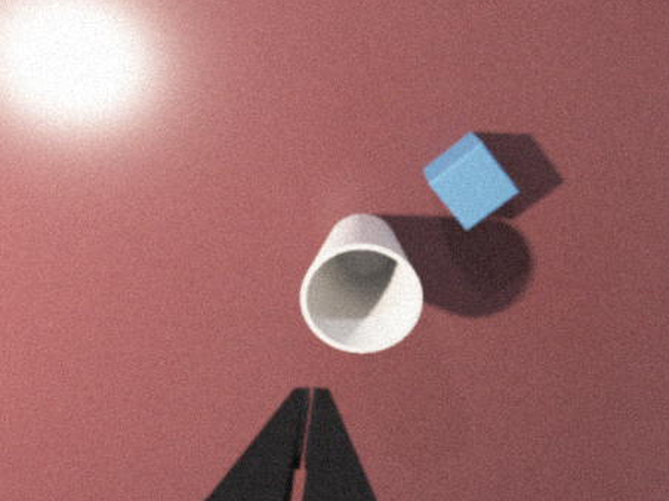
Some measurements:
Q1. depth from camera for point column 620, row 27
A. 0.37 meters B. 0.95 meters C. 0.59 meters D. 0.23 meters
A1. A

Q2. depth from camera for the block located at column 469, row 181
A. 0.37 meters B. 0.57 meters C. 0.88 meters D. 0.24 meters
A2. A

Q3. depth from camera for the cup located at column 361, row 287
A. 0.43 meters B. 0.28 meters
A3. A

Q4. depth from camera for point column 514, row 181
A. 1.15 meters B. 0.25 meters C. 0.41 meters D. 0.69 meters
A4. C

